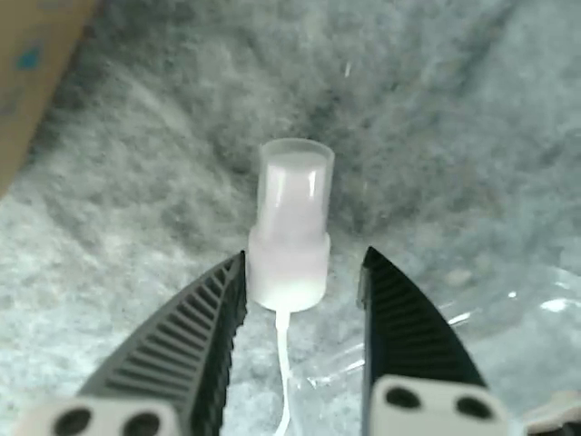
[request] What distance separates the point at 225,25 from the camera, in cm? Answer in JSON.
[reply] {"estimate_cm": 9.4}
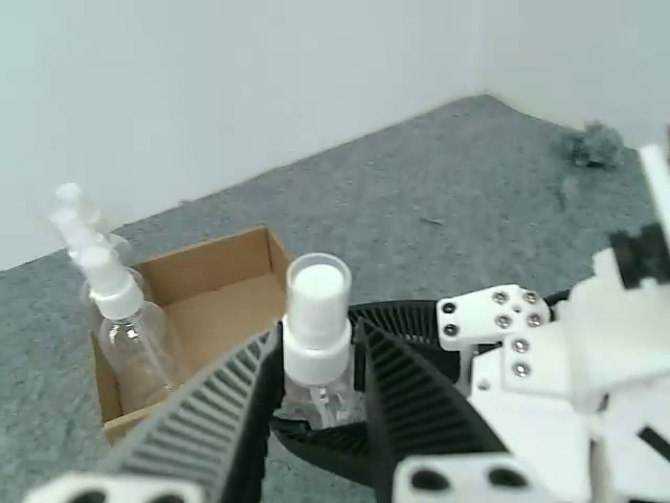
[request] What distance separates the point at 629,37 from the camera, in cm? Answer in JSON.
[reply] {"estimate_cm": 57.0}
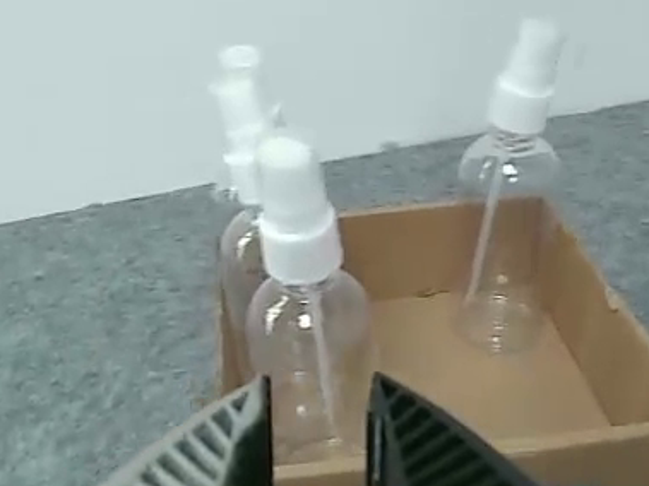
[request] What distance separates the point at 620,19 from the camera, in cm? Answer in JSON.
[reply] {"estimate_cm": 51.2}
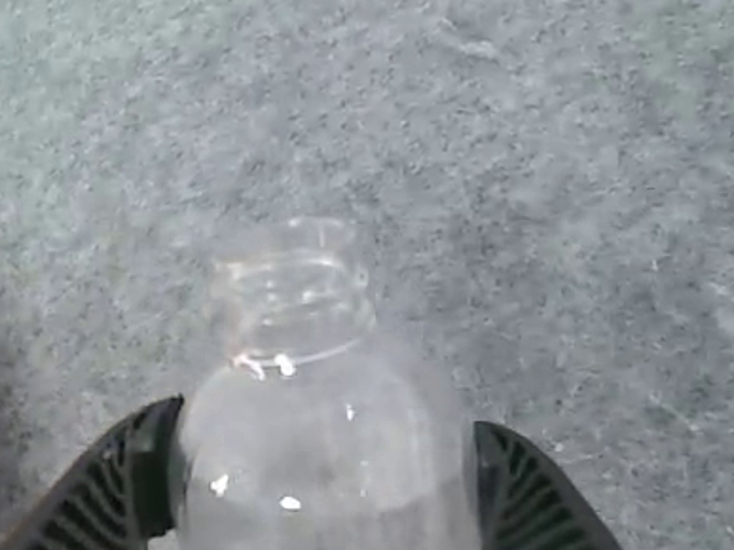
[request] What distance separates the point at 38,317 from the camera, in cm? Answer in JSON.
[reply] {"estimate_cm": 28.4}
